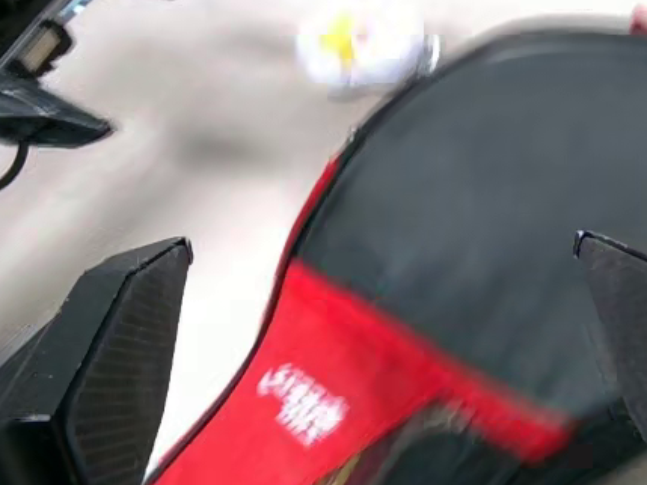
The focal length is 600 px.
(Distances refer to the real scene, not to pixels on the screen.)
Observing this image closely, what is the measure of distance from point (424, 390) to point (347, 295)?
49mm

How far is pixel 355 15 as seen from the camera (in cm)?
30.2

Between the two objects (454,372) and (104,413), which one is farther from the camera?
(454,372)

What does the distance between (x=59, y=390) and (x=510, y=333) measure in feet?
0.534

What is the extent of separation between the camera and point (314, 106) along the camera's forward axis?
0.328 metres

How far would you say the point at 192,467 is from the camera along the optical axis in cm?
22.4

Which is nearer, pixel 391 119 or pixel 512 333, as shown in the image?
pixel 512 333

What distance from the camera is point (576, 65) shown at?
24.4 centimetres

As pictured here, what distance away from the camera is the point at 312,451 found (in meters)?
0.207

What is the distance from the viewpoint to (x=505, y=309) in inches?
7.98

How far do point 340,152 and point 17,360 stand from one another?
0.731ft

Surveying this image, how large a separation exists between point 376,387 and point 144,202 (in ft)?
0.672

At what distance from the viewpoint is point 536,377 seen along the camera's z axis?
0.187m

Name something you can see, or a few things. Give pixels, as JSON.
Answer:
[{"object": "case", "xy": [554, 202]}]

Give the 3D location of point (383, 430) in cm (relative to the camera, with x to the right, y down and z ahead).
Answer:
(2.0, 6.2, 20.1)

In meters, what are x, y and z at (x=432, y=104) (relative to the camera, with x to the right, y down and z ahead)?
(0.050, -0.063, 0.269)

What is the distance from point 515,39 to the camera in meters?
0.265
